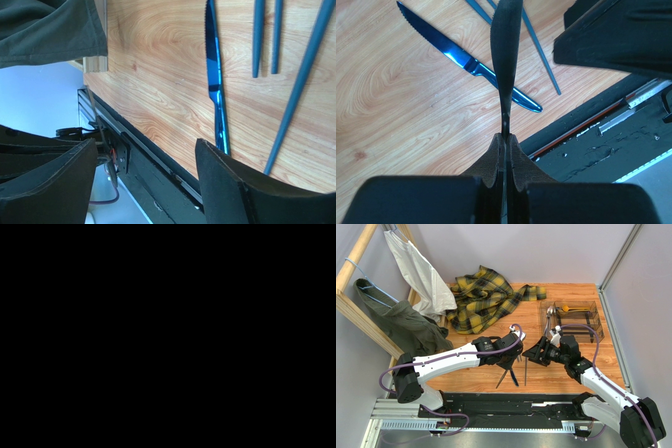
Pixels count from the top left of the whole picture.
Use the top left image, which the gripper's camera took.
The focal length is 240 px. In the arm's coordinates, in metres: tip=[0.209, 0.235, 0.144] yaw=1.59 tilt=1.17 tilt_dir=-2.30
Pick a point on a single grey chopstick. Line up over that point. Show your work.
Single grey chopstick: at (301, 79)
Where the gripper would land: (274, 119)
Error right in the picture ≈ 0.023 m
Error up in the picture ≈ 0.038 m
Picture right, in the arm's axes = (cos(yaw), sin(yaw)) = (cos(1.59), sin(1.59)) = (-0.019, 1.000)
Picture up, in the arm's axes = (-sin(yaw), cos(yaw)) = (-1.000, -0.019)
Move = error right × picture right + error up × picture up = 0.023 × (-0.019, 1.000) + 0.038 × (-1.000, -0.019) = (-0.038, 0.022) m
Goal = tip + move = (0.209, 0.235) + (-0.038, 0.022) = (0.171, 0.257) m
Length of the move = √((-0.038)² + 0.022²) = 0.044 m
Lined up to begin with (within 0.02 m)? 0.044 ≥ 0.02, so no
